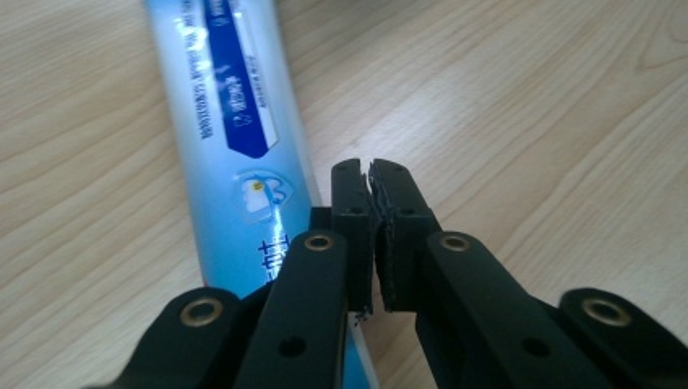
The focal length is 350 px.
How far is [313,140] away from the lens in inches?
5.45

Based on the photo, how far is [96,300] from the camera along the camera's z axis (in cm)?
11.4

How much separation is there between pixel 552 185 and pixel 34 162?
0.196 metres

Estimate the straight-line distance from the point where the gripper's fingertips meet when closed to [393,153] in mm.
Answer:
34

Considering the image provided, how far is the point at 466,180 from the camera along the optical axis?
136 mm

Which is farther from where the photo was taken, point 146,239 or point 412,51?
point 412,51

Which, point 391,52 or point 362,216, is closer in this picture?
point 362,216

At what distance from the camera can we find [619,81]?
15.8cm

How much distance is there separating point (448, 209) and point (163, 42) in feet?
0.384

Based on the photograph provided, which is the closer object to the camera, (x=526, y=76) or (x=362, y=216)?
(x=362, y=216)

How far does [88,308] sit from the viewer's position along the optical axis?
0.370ft

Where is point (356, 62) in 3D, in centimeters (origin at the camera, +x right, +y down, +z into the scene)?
(0.5, -5.8, 15.3)

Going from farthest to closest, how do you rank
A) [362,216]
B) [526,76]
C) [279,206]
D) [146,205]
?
[526,76] → [146,205] → [279,206] → [362,216]

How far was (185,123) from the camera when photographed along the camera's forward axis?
4.39 inches

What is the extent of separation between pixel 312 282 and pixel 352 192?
33 mm

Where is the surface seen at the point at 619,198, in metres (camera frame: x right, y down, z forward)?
(0.108, 0.001, 0.138)

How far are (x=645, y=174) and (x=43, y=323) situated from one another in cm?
22.5

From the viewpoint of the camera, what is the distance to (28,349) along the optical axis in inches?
4.25

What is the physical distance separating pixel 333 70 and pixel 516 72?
82mm

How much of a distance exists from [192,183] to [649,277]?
0.163m

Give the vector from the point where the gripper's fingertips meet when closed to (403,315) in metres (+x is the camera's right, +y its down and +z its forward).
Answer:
(0.010, 0.039, 0.007)

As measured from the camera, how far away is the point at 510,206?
5.26 inches

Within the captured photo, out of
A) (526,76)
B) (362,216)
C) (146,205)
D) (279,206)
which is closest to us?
(362,216)

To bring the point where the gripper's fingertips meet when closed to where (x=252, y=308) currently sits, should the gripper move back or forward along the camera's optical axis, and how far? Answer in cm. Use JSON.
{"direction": "back", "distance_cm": 4.6}

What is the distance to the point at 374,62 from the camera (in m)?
0.153

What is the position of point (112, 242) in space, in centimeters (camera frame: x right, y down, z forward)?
(-8.0, 1.6, 12.0)

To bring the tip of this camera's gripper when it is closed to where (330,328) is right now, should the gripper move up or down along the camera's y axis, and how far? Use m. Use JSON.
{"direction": "down", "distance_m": 0.019}
